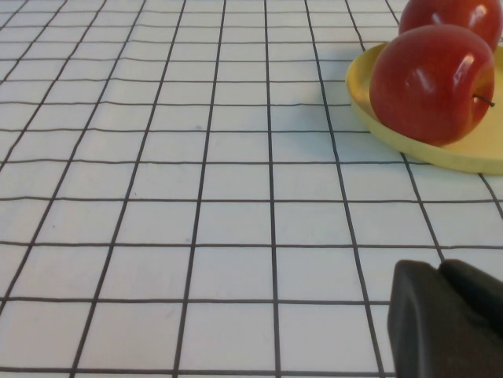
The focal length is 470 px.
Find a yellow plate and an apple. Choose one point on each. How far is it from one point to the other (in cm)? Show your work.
Yellow plate: pixel (477, 153), depth: about 34.0 cm
Apple: pixel (432, 75), depth: about 31.0 cm
Offset across the image: about 6.5 cm
Depth offset = 34.0 - 31.0 = 3.0 cm
Straight-line distance = sqrt(offset across the image^2 + depth offset^2) = sqrt(6.5^2 + 3.0^2) = 7.2 cm
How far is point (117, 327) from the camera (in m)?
0.25
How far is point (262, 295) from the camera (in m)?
0.26
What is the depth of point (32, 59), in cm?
46.3
